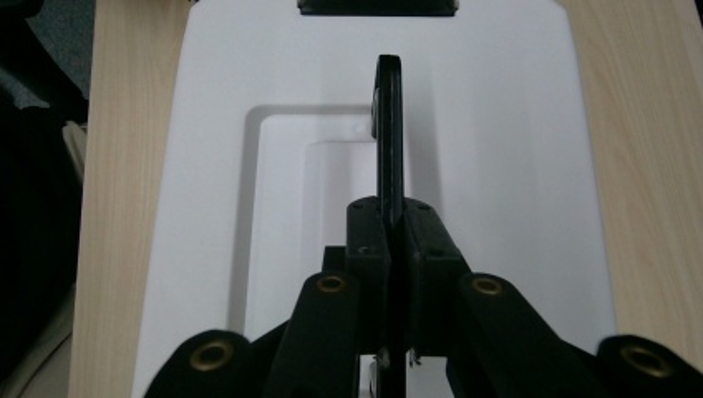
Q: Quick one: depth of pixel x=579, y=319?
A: Pixel x=579, y=319 appears at a camera distance of 11.1 cm.
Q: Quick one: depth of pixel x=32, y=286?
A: Pixel x=32, y=286 appears at a camera distance of 34.4 cm.
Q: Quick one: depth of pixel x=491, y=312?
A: Pixel x=491, y=312 appears at a camera distance of 6.2 cm.
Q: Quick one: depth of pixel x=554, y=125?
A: Pixel x=554, y=125 appears at a camera distance of 14.1 cm.
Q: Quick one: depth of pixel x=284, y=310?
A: Pixel x=284, y=310 appears at a camera distance of 12.4 cm.
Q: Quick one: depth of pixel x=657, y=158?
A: Pixel x=657, y=158 appears at a camera distance of 33.0 cm.
